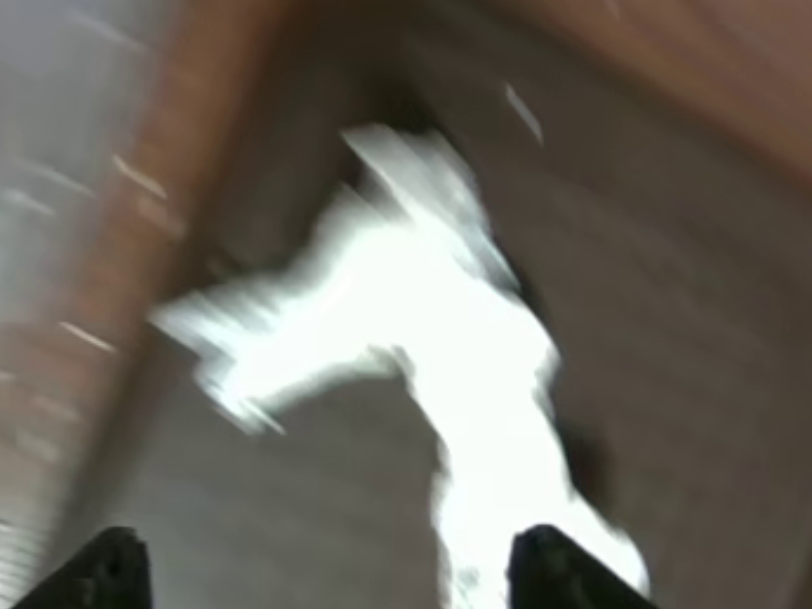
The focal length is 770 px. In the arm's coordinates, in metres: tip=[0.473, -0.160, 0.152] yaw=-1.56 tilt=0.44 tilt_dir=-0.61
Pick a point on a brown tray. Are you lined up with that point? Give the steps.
Brown tray: at (744, 316)
Spot straight below the gripper: (193, 350)
Gap right in the picture ≈ 0.210 m
Gap up in the picture ≈ 0.006 m
Picture right, in the arm's axes = (cos(yaw), sin(yaw)) = (cos(-1.56), sin(-1.56)) = (0.011, -1.000)
Picture up, in the arm's axes = (-sin(yaw), cos(yaw)) = (1.000, 0.011)
Move = gap right × picture right + gap up × picture up = 0.210 × (0.011, -1.000) + 0.006 × (1.000, 0.011) = (0.008, -0.210) m
New position = tip + move = (0.473, -0.160) + (0.008, -0.210) = (0.481, -0.370) m
Distance to move = √(0.008² + (-0.210)²) = 0.210 m
Lined up (within 0.02 m)? 0.210 ≥ 0.02, so no
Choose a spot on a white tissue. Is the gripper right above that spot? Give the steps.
White tissue: at (389, 304)
Spot straight below the gripper: (193, 350)
Gap right in the picture ≈ 0.065 m
Gap up in the picture ≈ 0.013 m
Picture right, in the arm's axes = (cos(yaw), sin(yaw)) = (cos(-1.56), sin(-1.56)) = (0.011, -1.000)
Picture up, in the arm's axes = (-sin(yaw), cos(yaw)) = (1.000, 0.011)
Move = gap right × picture right + gap up × picture up = 0.065 × (0.011, -1.000) + 0.013 × (1.000, 0.011) = (0.014, -0.065) m
New position = tip + move = (0.473, -0.160) + (0.014, -0.065) = (0.487, -0.225) m
Distance to move = √(0.014² + (-0.065)²) = 0.066 m
Lined up (within 0.02 m)? 0.066 ≥ 0.02, so no
